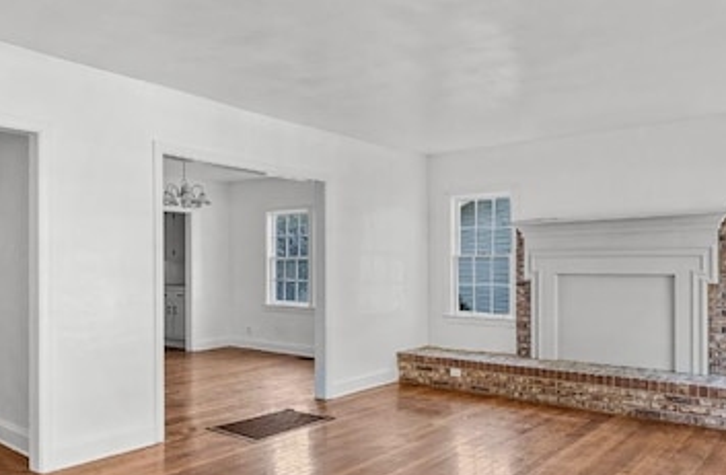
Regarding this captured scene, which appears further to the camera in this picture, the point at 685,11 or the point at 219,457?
the point at 219,457

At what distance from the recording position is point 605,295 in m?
6.43

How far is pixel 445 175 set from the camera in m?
7.66

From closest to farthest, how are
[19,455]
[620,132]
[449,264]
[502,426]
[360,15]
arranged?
[360,15]
[19,455]
[502,426]
[620,132]
[449,264]

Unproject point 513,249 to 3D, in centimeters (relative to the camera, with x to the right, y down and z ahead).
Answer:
(162, 15, 714)

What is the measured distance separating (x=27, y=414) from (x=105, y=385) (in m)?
0.58

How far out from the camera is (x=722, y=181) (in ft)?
19.3

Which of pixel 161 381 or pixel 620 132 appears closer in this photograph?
pixel 161 381

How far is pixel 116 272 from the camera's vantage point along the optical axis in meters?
4.41

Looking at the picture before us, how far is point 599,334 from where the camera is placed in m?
6.44

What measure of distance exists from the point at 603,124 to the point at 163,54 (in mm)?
4075

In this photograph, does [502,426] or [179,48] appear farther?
[502,426]

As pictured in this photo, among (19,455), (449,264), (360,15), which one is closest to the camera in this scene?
(360,15)

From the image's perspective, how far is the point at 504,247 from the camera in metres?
7.30

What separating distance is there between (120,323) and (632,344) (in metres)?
4.64

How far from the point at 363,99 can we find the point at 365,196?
1.78 m

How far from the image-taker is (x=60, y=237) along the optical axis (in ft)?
13.5

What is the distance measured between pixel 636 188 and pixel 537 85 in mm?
2062

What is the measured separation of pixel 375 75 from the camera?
15.1 feet

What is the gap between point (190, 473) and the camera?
3.93 metres

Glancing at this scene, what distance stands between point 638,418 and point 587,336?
3.66ft

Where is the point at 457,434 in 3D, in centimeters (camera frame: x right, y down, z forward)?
(72, 152, 493)

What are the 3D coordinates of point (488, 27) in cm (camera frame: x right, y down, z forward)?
(69, -116, 374)
